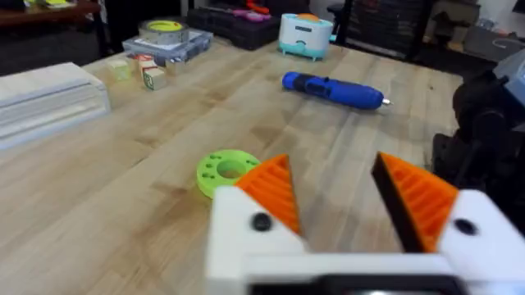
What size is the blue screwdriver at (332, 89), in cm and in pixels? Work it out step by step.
Actual size ≈ 22.9 cm
Edges: (282, 79), (389, 102)
Apparent size = sqrt((389 - 282)^2 + (102 - 79)^2) = 109 px
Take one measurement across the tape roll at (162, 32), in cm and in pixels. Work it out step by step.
Actual size ≈ 10.7 cm
Edges: (139, 32), (188, 32)
Apparent size = 188 - 139 = 49 px
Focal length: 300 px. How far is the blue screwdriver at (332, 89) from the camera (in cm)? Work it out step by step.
Depth = focal length * actual size / apparent size = 300 * 22.9 / 109 = 63.0 cm
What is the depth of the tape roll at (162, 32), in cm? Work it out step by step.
Depth = focal length * actual size / apparent size = 300 * 10.7 / 49 = 65.5 cm
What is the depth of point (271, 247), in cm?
10.1
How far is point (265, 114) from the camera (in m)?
0.550
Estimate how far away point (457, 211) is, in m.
0.114
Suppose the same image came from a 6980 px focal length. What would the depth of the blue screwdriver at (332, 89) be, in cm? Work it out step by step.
Depth = focal length * actual size / apparent size = 6980 * 22.9 / 109 = 1466.4 cm
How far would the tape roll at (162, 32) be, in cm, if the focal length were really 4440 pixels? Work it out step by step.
Depth = focal length * actual size / apparent size = 4440 * 10.7 / 49 = 969.6 cm
